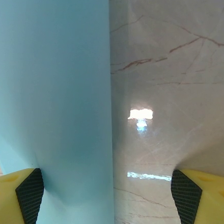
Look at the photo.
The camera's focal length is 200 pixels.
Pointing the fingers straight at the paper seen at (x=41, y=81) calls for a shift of 3.0 cm to the left and 4.1 cm up.
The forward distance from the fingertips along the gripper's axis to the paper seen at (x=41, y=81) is 1.7 cm.
